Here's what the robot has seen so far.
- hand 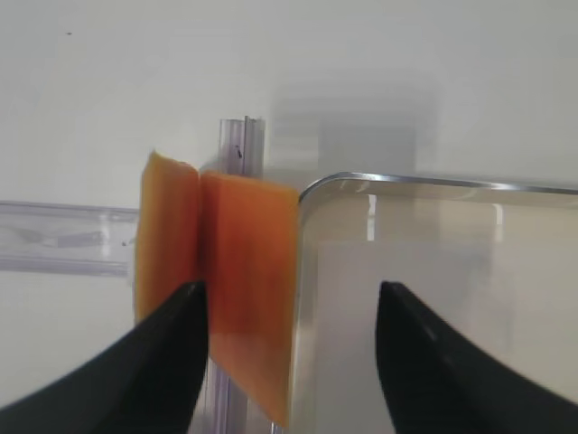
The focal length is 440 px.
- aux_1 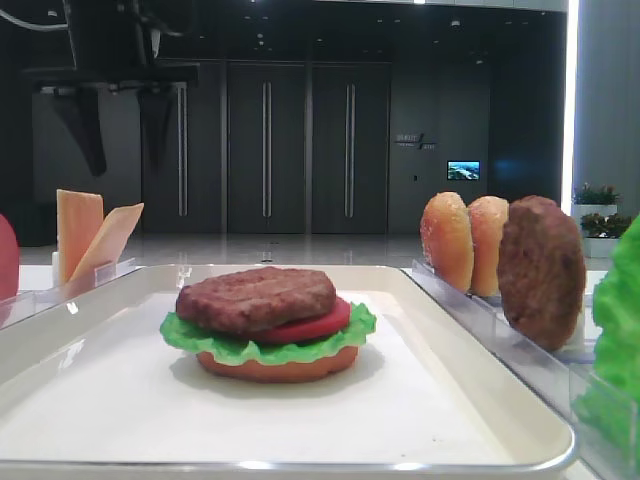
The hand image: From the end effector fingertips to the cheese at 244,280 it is 54 mm.
